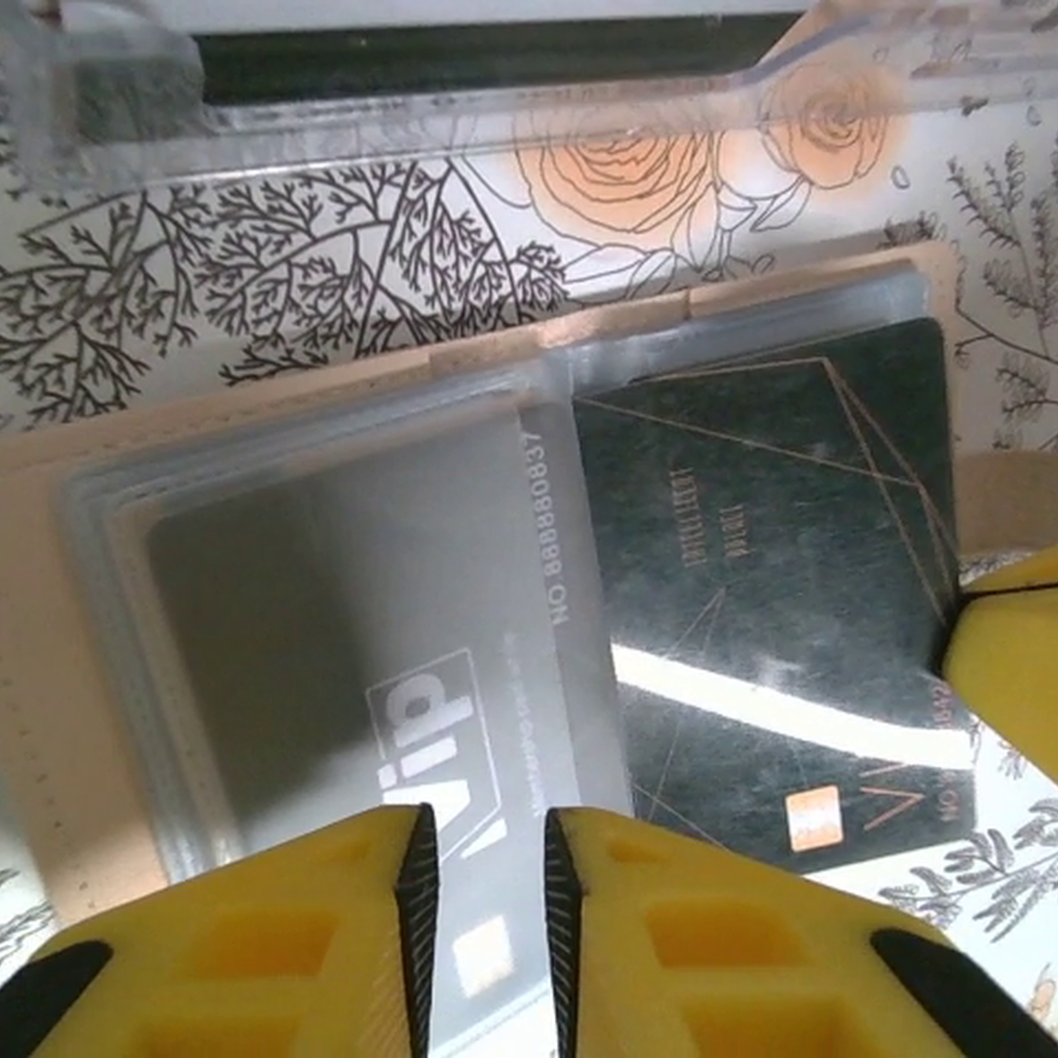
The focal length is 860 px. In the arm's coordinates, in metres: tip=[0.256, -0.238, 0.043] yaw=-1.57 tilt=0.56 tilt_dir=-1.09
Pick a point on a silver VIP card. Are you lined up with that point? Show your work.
Silver VIP card: pixel (358, 640)
Spot straight below the gripper: (415, 771)
Error right in the picture ≈ -0.007 m
Error up in the picture ≈ 0.019 m
Picture right, in the arm's axes = (cos(yaw), sin(yaw)) = (cos(-1.57), sin(-1.57)) = (0.001, -1.000)
Picture up, in the arm's axes = (-sin(yaw), cos(yaw)) = (1.000, 0.001)
Move = error right × picture right + error up × picture up = -0.007 × (0.001, -1.000) + 0.019 × (1.000, 0.001) = (0.019, 0.007) m
Target = tip + move = (0.256, -0.238) + (0.019, 0.007) = (0.275, -0.231) m
Distance to move = √(0.019² + 0.007²) = 0.02025 m
Lined up (within 0.02 m)? 0.02025 ≥ 0.02, so no
